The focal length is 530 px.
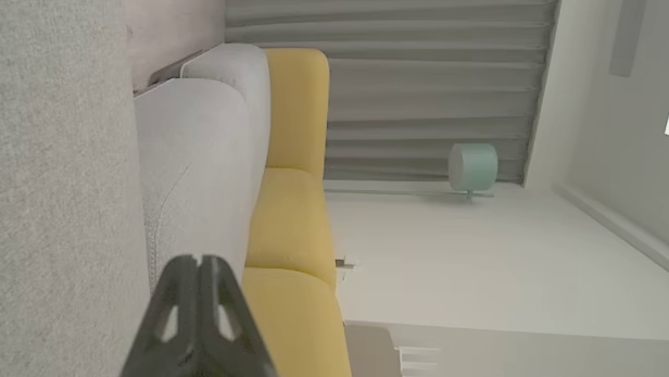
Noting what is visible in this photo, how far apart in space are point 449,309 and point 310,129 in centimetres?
113.7

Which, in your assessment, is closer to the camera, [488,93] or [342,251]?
[342,251]

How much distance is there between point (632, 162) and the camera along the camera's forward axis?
10.942 ft

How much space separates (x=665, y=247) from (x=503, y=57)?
4.794 feet

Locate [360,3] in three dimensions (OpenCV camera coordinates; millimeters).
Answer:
(142, -1160, 3568)

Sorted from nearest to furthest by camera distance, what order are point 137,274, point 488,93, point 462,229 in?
point 137,274 < point 462,229 < point 488,93

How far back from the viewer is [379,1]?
357.5 cm

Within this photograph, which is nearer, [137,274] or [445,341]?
[137,274]

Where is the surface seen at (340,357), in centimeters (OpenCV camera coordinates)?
(1.7, 43.6, 138.0)

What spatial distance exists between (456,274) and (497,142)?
160.3 centimetres

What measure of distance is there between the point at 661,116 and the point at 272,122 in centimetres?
196.7

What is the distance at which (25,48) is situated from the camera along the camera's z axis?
0.19 m

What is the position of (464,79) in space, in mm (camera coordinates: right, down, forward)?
(797, -687, 3759)

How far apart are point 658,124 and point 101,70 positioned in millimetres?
3379

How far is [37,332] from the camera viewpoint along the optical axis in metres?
0.20

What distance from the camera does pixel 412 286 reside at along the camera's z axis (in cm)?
238.7

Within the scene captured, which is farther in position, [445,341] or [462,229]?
[462,229]

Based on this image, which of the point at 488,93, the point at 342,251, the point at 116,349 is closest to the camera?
the point at 116,349

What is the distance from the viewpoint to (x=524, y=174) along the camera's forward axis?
3975 mm

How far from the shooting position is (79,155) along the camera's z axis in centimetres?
24.7

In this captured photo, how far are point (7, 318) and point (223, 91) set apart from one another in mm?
1291

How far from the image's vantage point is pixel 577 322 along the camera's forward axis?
223.1 cm

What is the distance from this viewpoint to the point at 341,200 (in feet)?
11.38
